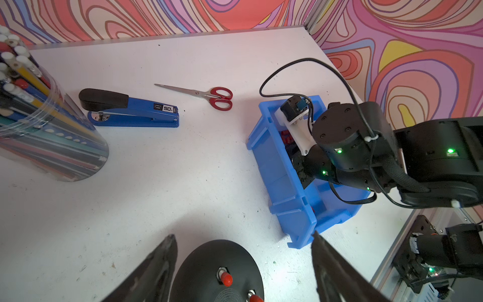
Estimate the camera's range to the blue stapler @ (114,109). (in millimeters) around 289 mm
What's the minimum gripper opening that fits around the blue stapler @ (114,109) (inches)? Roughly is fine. around 2 in
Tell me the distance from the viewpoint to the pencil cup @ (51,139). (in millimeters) around 188 mm
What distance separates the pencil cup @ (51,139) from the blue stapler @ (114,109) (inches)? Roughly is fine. around 4 in
